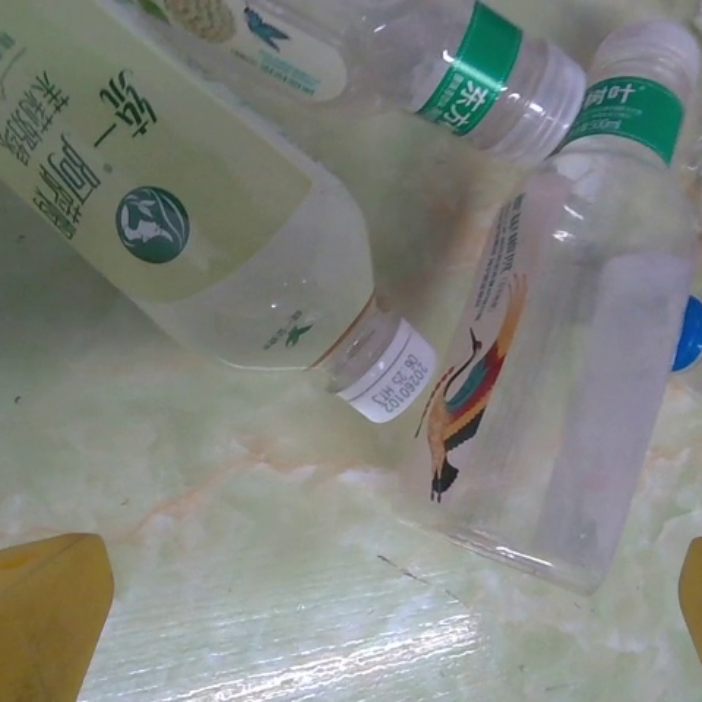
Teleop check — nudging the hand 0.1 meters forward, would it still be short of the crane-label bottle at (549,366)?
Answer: no
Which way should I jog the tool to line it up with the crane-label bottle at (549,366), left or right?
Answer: right
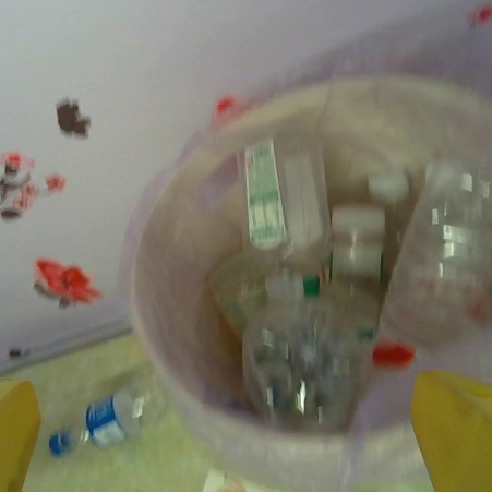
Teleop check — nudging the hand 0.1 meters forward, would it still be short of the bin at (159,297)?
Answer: yes
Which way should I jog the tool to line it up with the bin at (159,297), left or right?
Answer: left
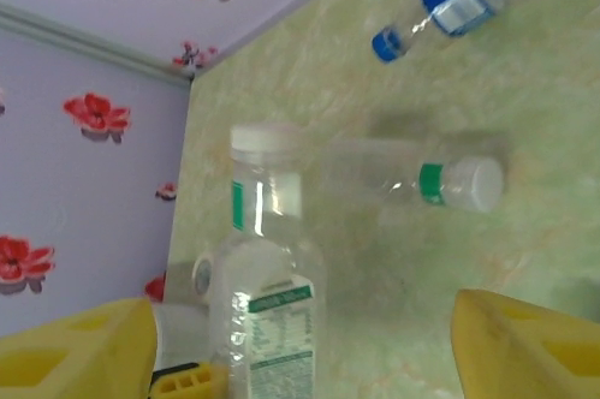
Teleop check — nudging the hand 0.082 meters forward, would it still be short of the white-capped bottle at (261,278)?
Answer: yes
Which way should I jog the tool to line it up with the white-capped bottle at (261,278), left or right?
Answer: left
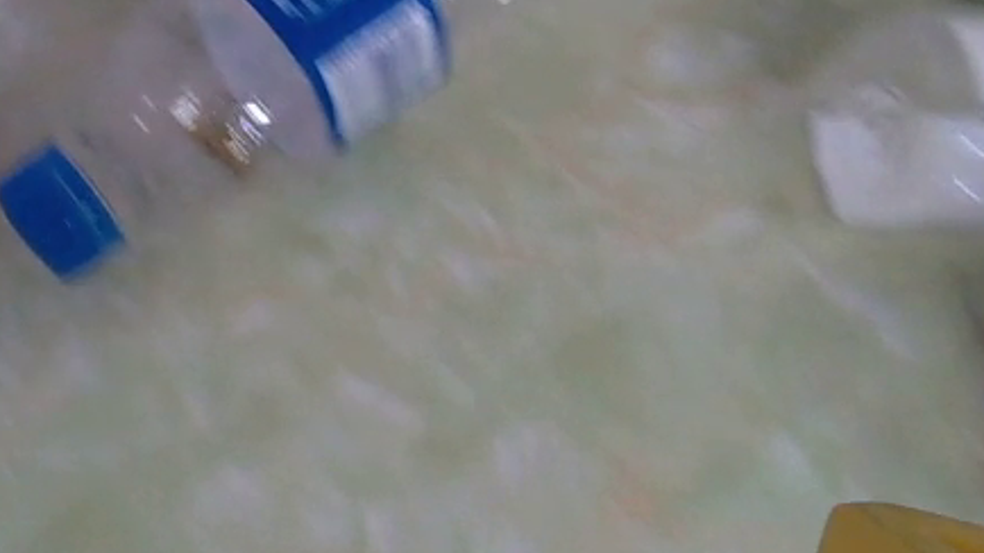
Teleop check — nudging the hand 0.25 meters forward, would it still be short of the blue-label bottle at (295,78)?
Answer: no
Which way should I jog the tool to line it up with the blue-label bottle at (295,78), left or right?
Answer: left
